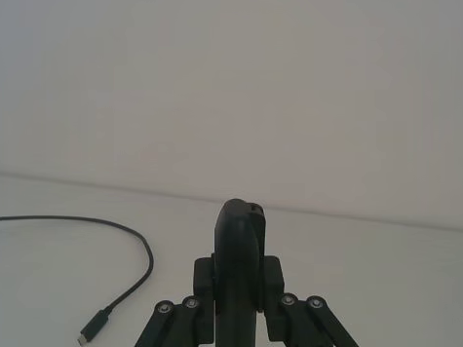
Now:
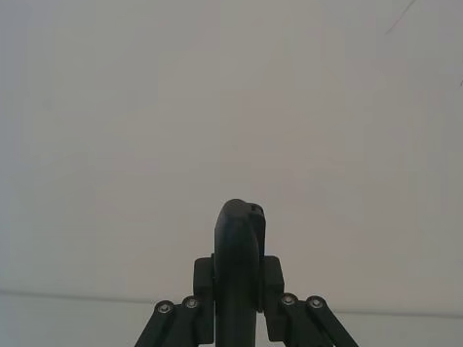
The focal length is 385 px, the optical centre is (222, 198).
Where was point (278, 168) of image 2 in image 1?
[255, 48]
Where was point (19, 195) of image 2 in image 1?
out of view
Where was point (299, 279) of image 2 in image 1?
[252, 171]
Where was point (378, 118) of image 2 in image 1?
[365, 11]
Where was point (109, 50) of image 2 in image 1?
out of view
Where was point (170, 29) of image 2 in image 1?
out of view
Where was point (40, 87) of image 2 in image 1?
out of view
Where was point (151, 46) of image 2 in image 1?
out of view
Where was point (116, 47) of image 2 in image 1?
out of view
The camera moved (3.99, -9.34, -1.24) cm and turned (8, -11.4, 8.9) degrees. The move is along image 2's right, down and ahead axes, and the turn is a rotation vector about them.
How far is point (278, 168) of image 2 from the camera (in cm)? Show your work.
Match in image 1: (255, 48)
Lens distortion: small
With the camera's turn undone = (255, 48) rotated by (-8, 11.4, -8.9) degrees = (311, 94)
Shift in y = 94 − 168 = -74 px
Pixels from centre = 94 − 198 = -104 px
Depth = (focal length × move down − pixels from centre × move ahead) ÷ shift = (385 × (-9.34) − (-104) × (-1.24)) ÷ (-74) = (-3595.9 − 128.96) ÷ (-74) = -3724.86 ÷ (-74) = 50.3 cm
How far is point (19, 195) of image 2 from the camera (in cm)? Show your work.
Match in image 1: out of view, so can't triangulate
Depth ≈ 65.1 cm
